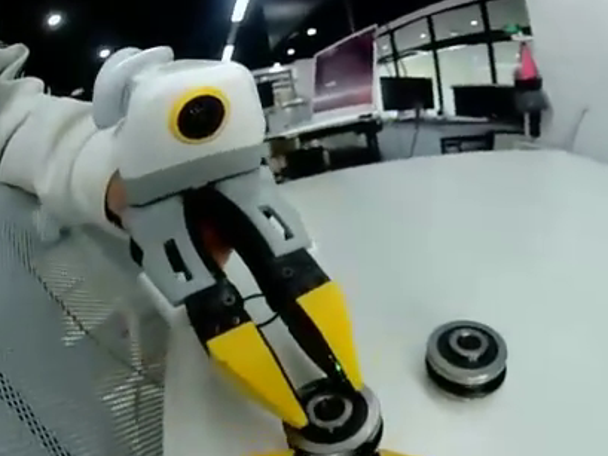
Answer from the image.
far object the spot at column 391, row 183 vs the spot at column 246, row 290: The spot at column 391, row 183
farther item, the spot at column 390, row 33 vs the spot at column 274, row 441: The spot at column 390, row 33
the spot at column 274, row 441 to the spot at column 439, row 378 straight line: 8.3 centimetres
the spot at column 418, row 184 to the spot at column 391, row 183 dist: 4.6 centimetres
